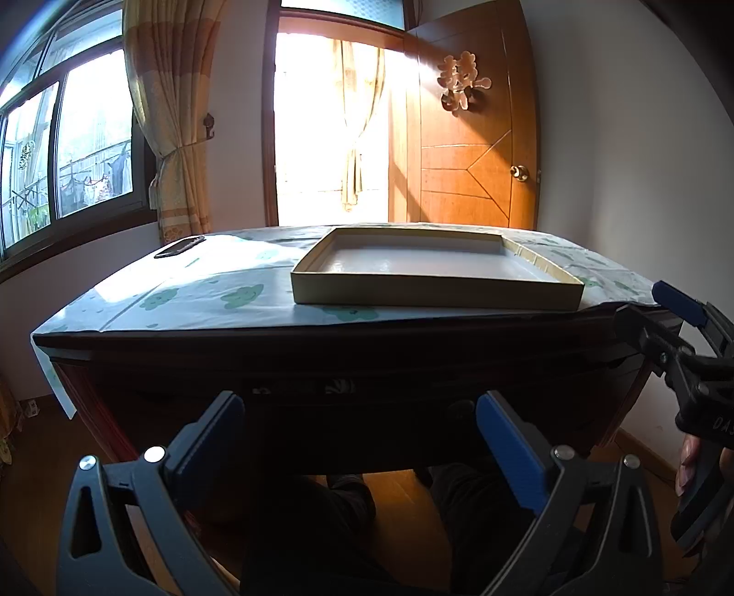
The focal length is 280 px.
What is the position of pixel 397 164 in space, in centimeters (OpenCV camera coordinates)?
(22.3, -85.6, 143.9)

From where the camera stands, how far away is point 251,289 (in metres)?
0.291

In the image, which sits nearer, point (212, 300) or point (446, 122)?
point (212, 300)

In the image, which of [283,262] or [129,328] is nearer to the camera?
[129,328]

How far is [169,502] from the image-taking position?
0.045 metres

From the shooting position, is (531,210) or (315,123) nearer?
(531,210)

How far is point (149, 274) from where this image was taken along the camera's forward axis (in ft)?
1.231

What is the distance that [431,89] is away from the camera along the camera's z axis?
1.021 m

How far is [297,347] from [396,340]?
78mm

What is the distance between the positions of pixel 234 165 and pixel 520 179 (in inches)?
46.25

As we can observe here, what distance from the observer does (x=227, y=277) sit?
0.333m

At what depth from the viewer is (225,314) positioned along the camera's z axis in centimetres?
23.6

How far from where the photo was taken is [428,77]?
0.999m

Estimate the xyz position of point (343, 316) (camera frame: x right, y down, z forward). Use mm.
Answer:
(-12, 3, 229)

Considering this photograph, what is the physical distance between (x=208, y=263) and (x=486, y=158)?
1.106m

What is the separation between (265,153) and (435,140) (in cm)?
80.0

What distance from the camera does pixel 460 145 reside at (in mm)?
1032

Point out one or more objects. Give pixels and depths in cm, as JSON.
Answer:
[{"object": "dark phone", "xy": [179, 246], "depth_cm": 53.2}, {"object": "patterned tablecloth", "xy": [207, 294], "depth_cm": 28.3}, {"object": "shallow open cardboard box", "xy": [569, 291], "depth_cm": 22.1}, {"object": "open wooden door", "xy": [473, 138], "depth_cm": 96.2}]
